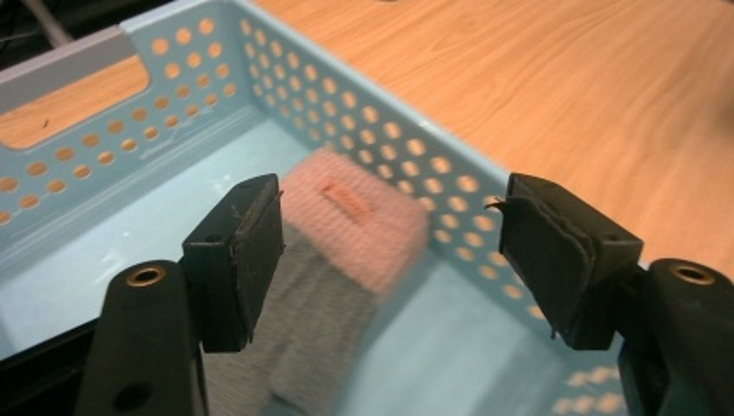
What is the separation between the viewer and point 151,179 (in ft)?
0.81

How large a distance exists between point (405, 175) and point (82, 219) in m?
0.20

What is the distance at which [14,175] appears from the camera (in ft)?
0.64

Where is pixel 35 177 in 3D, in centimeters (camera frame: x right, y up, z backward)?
(-18.1, 1.7, -20.3)

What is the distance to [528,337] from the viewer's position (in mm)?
199

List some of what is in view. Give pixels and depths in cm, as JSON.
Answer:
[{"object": "light blue perforated basket", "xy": [208, 78], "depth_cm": 24.8}]

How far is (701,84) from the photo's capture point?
0.32 m

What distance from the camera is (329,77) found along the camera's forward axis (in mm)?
198

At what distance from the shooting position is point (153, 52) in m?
0.21

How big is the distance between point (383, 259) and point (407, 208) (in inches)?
1.22

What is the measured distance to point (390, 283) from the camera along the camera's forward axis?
0.18 meters

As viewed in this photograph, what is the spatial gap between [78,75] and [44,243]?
0.329 feet

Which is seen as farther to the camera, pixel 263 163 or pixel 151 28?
pixel 263 163

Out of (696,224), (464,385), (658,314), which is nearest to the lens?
(658,314)

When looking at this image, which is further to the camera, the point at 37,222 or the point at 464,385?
the point at 37,222

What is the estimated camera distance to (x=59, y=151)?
0.20 meters

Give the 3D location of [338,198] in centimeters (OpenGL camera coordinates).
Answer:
(-1.5, 0.5, -19.7)

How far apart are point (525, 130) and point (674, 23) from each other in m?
0.25
